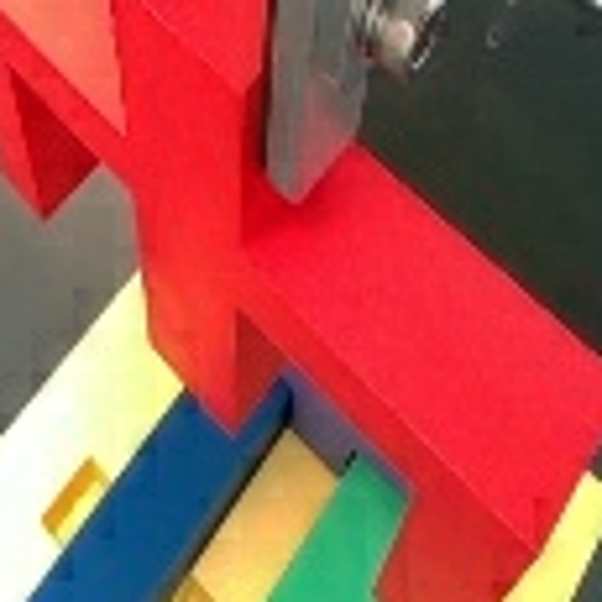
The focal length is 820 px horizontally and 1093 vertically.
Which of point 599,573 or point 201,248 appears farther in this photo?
point 599,573

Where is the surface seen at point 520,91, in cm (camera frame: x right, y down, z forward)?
(10.2, -7.5, 40.0)

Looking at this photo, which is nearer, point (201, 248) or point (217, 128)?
point (217, 128)

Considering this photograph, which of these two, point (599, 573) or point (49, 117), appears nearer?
point (49, 117)

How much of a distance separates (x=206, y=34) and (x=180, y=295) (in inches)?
2.54

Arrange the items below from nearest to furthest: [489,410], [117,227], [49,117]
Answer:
[489,410] < [49,117] < [117,227]

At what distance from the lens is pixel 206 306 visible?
178 millimetres

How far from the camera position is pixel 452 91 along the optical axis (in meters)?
0.43

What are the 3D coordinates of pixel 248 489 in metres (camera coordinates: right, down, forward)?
(-0.025, 0.064, 0.378)

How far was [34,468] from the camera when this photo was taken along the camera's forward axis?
1.209 feet

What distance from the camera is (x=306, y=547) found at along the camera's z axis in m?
0.34

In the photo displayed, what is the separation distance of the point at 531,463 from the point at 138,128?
0.276 ft

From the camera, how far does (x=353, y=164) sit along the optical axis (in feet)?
0.53

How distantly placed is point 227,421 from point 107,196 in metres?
0.31

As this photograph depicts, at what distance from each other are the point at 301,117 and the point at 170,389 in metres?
0.28

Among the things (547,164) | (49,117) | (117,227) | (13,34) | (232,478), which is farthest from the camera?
(117,227)

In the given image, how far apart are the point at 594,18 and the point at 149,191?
0.26m

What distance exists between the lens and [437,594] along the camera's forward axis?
0.18 meters

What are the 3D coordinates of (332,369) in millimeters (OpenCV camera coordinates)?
(5, 9, 152)

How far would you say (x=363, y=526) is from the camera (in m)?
0.35

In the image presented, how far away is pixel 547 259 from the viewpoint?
0.44 meters

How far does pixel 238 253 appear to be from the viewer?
156 mm

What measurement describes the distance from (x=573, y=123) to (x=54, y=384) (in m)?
0.26
